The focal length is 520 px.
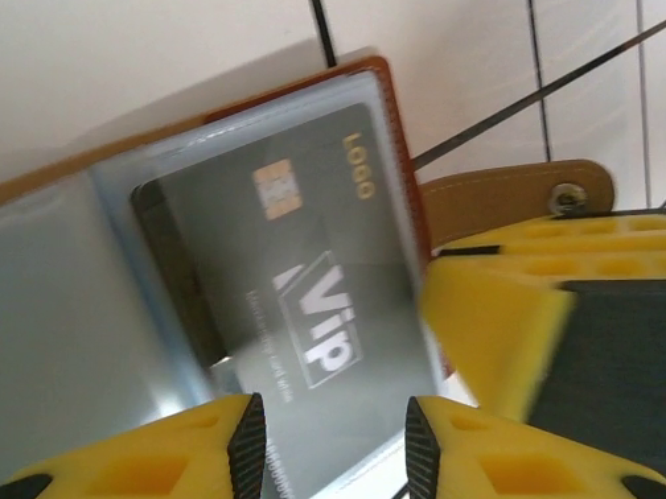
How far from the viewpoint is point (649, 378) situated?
0.307 feet

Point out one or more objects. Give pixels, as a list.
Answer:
- black credit card (304, 292)

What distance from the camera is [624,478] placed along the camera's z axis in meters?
0.064

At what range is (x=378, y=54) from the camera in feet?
0.461

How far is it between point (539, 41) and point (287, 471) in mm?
172

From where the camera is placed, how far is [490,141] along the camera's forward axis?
181 mm

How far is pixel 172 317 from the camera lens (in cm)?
10.1

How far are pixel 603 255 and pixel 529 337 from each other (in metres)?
0.027

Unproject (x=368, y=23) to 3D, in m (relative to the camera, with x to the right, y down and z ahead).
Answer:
(0.009, -0.060, 0.136)

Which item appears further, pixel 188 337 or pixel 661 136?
pixel 661 136

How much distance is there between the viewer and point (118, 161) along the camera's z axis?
3.68 inches

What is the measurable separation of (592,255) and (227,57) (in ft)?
0.294

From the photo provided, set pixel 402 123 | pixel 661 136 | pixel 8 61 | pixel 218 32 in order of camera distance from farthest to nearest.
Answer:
pixel 661 136, pixel 402 123, pixel 218 32, pixel 8 61

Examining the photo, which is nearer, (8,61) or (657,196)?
(8,61)

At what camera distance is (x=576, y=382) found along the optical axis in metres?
0.099

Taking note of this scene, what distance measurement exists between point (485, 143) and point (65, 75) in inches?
5.25

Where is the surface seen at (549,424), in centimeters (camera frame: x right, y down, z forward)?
(4.2, 3.4, 10.3)

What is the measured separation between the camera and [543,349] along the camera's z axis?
10.0 centimetres
